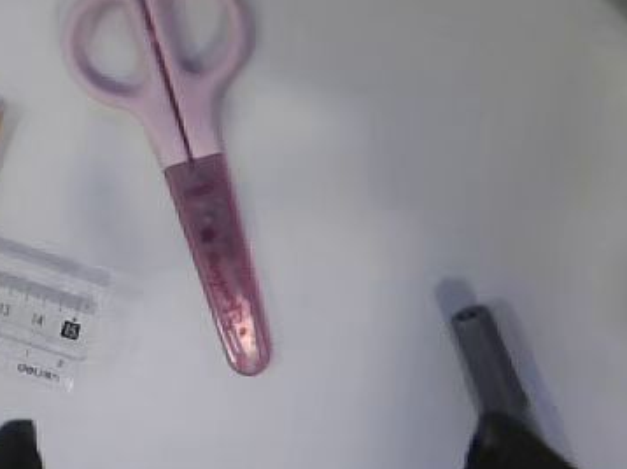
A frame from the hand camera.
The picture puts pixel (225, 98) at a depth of 26 centimeters.
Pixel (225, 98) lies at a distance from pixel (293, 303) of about 7 centimeters.
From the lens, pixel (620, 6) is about 26 centimeters away.
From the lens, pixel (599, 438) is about 28 centimeters away.
